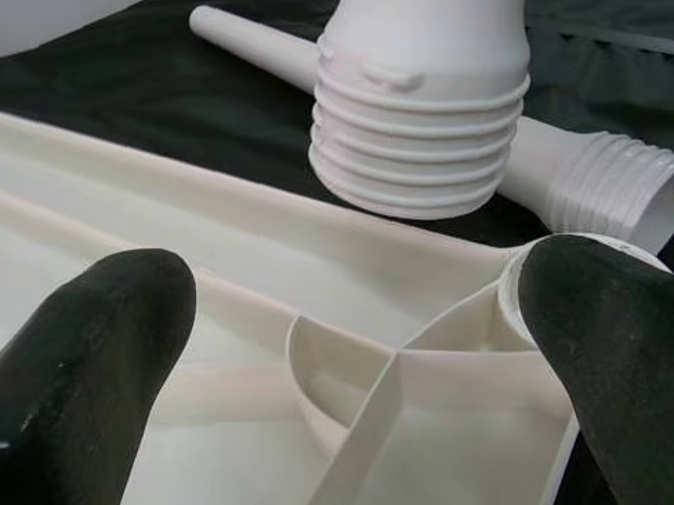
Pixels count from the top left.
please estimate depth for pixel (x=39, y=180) about 11.3 inches
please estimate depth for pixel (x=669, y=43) about 13.4 inches
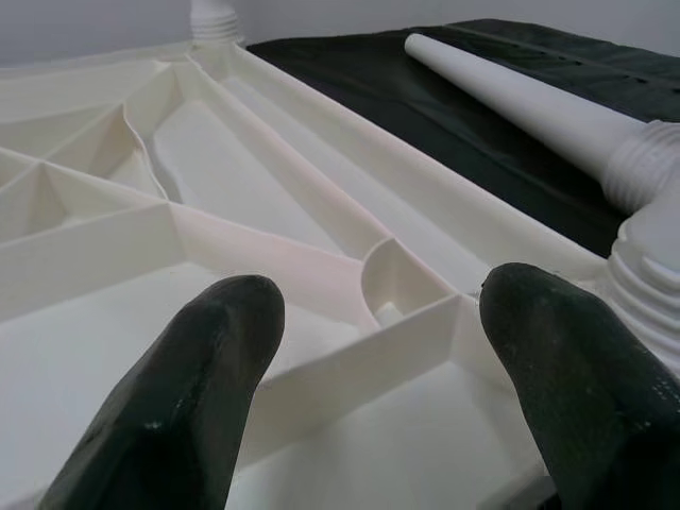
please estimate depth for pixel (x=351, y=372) about 5.1 inches
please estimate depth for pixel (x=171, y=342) about 2.6 inches
